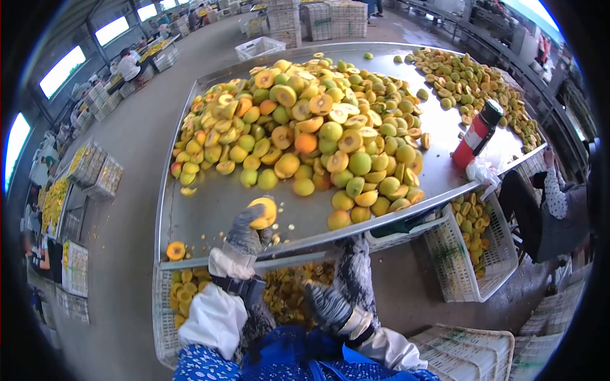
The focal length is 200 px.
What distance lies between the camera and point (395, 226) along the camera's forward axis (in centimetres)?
59.9

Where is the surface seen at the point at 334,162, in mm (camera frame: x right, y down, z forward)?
(75, -63, 491)

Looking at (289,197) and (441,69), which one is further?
(441,69)

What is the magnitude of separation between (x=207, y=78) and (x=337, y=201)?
114.7 cm

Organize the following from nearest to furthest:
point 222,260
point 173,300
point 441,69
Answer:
1. point 222,260
2. point 173,300
3. point 441,69

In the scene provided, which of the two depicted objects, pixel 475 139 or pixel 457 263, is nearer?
pixel 475 139

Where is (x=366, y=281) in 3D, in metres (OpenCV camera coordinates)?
(0.154, 0.234, 0.429)

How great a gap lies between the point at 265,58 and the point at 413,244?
1.31 m

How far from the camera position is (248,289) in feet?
1.07

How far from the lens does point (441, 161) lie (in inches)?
22.15

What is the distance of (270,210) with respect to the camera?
359mm

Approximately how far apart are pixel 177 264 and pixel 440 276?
1064mm

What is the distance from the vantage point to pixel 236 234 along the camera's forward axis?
0.33 metres

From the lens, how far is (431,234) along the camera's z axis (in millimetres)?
785

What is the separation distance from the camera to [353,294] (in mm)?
412

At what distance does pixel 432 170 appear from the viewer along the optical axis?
0.55 metres

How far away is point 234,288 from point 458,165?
76.8cm

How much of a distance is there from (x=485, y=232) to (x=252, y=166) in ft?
3.82

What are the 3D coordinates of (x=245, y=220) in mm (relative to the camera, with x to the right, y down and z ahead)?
(-103, 57, 331)

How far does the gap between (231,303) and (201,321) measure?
6.4cm

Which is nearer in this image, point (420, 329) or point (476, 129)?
point (476, 129)

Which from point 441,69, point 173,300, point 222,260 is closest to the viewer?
point 222,260

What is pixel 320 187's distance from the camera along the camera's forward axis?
21.28 inches
